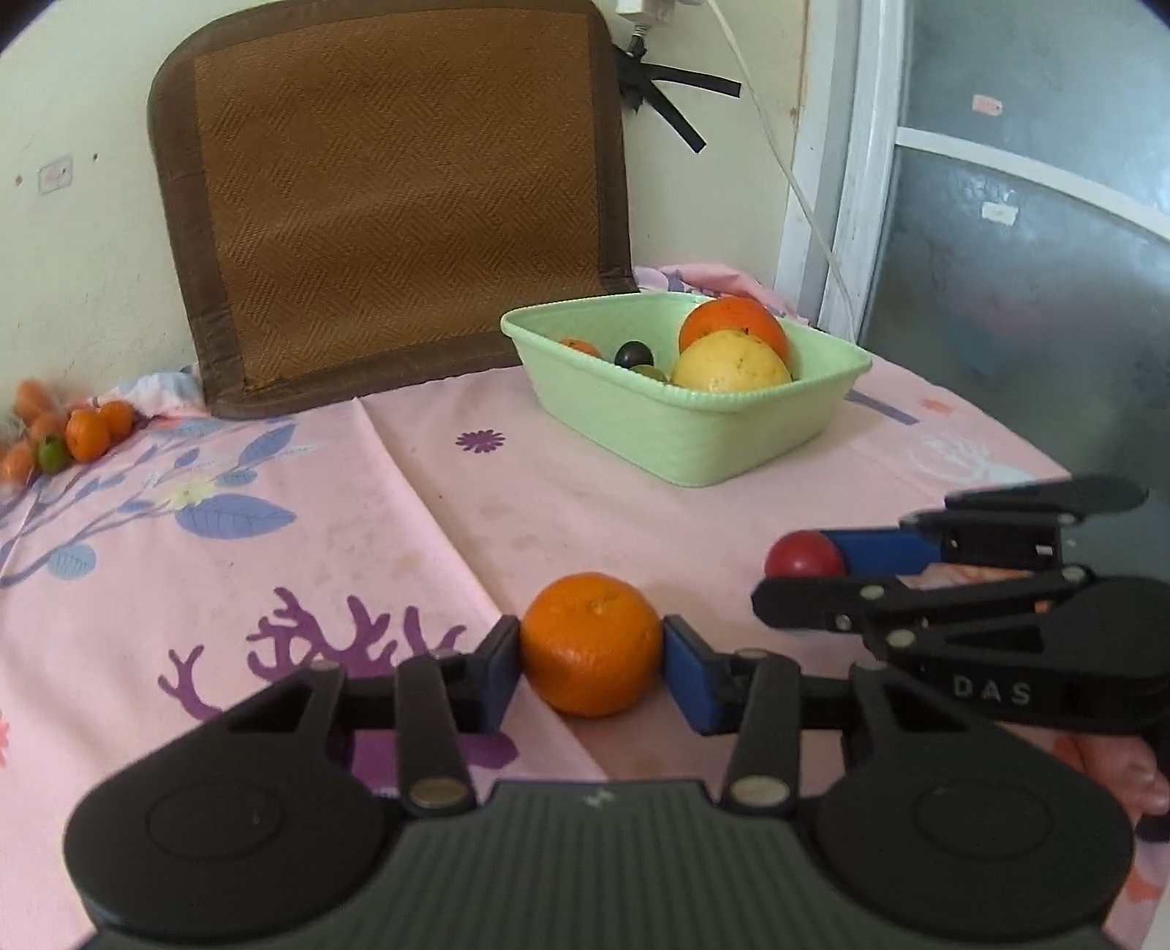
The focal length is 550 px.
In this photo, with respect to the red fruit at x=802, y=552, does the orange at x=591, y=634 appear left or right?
left
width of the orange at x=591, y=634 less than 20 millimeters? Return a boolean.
False
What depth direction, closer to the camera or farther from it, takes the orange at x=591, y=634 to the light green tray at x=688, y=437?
farther
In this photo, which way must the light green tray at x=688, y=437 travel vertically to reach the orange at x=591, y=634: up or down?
down
